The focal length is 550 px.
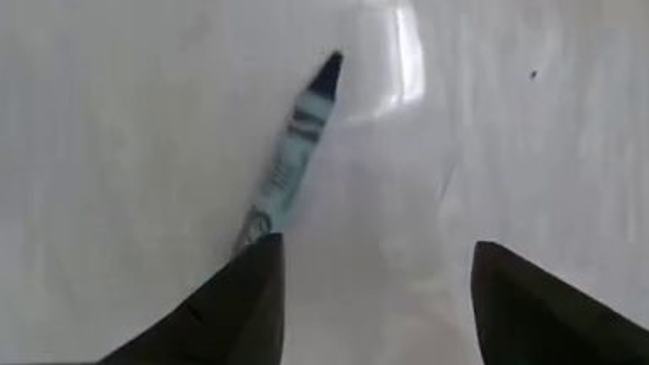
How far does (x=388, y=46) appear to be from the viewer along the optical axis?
14.6cm

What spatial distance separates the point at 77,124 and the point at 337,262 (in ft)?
0.243

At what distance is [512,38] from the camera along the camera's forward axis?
151mm

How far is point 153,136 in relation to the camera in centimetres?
13.8

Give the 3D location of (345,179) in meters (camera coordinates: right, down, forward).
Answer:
(0.006, -0.001, 0.146)

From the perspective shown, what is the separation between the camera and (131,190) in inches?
5.44

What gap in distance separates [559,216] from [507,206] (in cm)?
1.7

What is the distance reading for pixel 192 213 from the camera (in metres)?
0.141

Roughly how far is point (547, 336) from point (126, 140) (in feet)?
0.345

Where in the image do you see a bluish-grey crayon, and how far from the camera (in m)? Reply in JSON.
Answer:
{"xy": [287, 158], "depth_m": 0.144}

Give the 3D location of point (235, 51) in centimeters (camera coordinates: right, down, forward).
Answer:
(-2.3, -3.3, 13.9)

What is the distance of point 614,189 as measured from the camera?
16.0 centimetres

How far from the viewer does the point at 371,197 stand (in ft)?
0.485

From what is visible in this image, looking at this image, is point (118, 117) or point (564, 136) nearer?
point (118, 117)

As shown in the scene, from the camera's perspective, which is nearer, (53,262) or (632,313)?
(53,262)

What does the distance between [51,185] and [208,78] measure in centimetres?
4.6

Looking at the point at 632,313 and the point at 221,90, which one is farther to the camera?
the point at 632,313

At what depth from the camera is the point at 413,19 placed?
146mm
